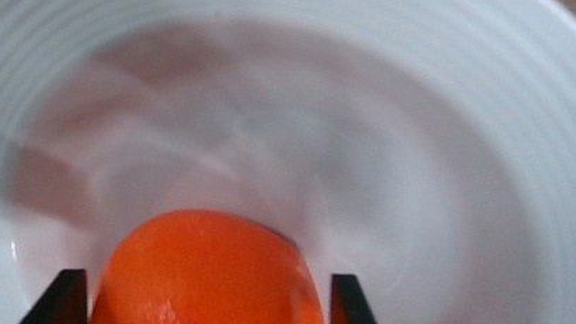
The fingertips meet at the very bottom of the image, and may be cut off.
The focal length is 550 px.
The plate at [491, 76] left of the gripper?
a) No b) Yes
a
In the camera on the hand, the plate at [491, 76] is how much up or down from the gripper center line?
a) 7 centimeters up b) 7 centimeters down
a
From the camera, how far is the plate at [491, 76]?
a) 12 centimeters b) 7 centimeters c) 4 centimeters
a
